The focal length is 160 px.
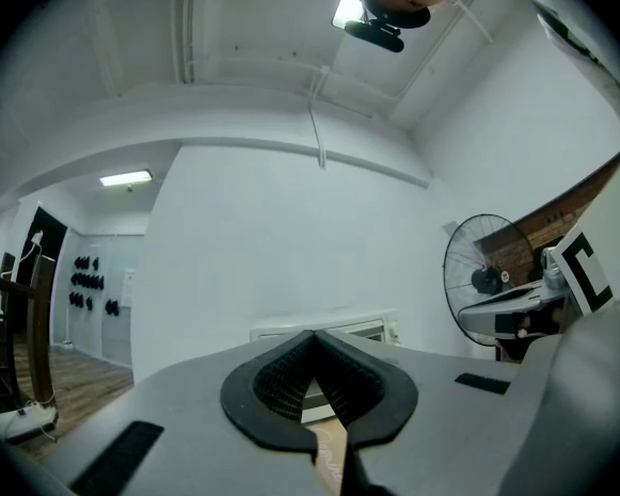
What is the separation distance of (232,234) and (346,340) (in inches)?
30.17

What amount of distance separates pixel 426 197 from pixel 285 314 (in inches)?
65.06

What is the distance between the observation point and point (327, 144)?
111.2 centimetres

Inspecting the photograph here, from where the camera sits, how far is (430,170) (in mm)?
1486

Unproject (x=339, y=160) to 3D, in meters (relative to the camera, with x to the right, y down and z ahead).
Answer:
(0.231, -0.677, 1.148)

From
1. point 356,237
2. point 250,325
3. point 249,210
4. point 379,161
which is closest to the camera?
point 250,325

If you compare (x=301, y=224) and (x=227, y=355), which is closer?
(x=227, y=355)

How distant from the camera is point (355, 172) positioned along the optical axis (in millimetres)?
1157

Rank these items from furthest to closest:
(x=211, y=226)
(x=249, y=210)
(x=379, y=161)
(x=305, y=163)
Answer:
(x=379, y=161) > (x=305, y=163) > (x=249, y=210) > (x=211, y=226)

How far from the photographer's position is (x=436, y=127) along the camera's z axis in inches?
51.86

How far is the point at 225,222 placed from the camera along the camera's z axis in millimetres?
742

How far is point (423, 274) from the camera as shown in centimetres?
100.5

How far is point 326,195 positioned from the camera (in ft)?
3.220

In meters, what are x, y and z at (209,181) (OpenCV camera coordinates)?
(-0.566, -0.378, 0.789)

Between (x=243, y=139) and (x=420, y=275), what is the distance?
152.4cm

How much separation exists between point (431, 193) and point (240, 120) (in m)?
1.920

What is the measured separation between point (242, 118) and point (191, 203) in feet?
2.700

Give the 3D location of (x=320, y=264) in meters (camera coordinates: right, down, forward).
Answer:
(0.054, 0.082, 0.812)

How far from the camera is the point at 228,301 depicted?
62.8cm

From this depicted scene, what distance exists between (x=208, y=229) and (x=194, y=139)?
0.705 m

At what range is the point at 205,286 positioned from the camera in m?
0.617

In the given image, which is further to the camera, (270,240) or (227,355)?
(270,240)

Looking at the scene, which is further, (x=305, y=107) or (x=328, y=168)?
(x=305, y=107)
